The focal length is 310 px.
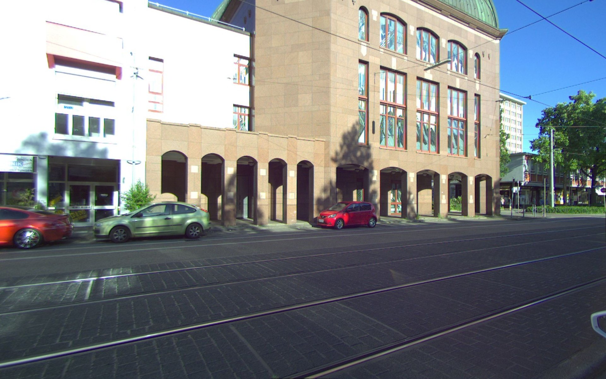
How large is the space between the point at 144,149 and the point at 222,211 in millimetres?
4591

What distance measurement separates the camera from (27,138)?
12061 mm

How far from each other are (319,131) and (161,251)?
11723 mm

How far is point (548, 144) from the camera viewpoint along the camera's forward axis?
1747 inches

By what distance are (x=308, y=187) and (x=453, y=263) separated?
12230 mm

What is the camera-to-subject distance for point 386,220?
21.2 m

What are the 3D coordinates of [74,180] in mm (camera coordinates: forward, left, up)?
(21292, 15832, 737)

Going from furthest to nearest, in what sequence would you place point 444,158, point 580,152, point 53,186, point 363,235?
1. point 580,152
2. point 444,158
3. point 53,186
4. point 363,235

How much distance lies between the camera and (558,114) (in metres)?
43.4

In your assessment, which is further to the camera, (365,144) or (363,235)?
(365,144)

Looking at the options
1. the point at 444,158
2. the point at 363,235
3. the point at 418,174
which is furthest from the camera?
the point at 418,174

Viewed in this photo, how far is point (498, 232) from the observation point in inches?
527

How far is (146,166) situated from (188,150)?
6.57 ft

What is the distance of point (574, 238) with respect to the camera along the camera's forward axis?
36.3 ft

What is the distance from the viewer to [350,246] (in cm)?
1053

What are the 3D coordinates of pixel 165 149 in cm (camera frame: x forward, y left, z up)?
(1454, 652, 189)

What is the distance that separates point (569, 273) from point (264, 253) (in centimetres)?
739

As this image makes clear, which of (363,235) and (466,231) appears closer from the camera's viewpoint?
(363,235)

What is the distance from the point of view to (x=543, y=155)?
42.7 metres

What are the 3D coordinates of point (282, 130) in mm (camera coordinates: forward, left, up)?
(19640, 1421, 3697)

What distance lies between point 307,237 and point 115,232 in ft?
24.2

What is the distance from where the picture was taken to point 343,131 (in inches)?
785

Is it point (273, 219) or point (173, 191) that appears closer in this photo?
point (173, 191)
